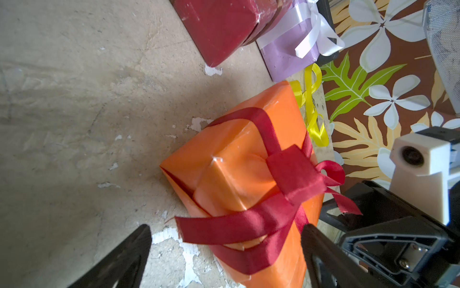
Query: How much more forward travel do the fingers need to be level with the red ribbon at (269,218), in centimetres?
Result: 0.7cm
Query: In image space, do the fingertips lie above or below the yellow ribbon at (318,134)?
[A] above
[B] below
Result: [B]
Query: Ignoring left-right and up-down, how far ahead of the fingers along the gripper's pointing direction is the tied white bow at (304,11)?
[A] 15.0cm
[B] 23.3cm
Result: [B]
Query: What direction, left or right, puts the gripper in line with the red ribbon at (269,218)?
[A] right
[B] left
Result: [A]
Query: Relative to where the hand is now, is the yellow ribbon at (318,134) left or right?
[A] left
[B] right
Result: [B]
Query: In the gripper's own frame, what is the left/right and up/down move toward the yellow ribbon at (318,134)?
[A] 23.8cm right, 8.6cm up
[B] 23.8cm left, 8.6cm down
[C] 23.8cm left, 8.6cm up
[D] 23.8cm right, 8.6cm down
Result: [D]
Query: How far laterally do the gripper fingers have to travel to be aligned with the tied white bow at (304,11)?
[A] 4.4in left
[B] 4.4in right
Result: [B]
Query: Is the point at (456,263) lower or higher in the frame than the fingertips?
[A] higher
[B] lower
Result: [B]
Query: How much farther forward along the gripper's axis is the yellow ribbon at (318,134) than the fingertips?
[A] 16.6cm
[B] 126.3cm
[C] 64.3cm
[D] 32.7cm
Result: [D]
